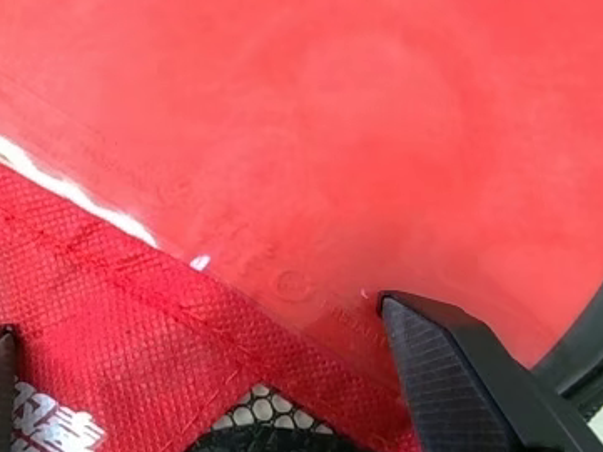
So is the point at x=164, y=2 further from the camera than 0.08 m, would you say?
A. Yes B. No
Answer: A. Yes
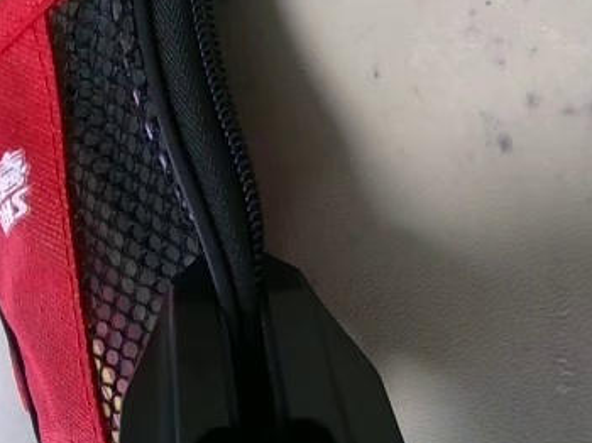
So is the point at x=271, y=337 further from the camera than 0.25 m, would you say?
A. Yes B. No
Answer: B. No
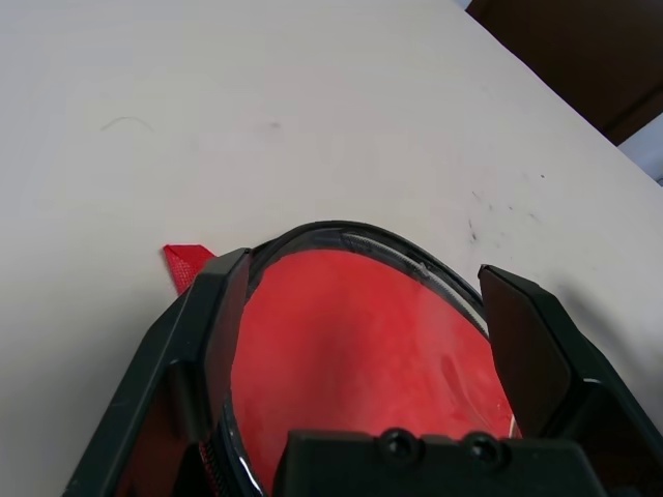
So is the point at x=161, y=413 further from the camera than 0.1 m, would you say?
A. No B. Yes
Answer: A. No
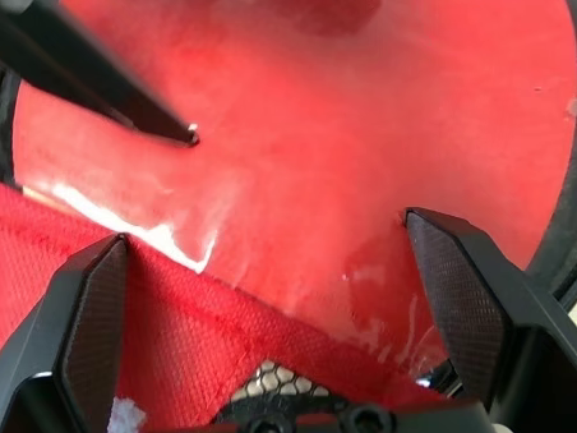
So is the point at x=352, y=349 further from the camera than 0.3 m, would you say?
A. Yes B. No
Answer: B. No
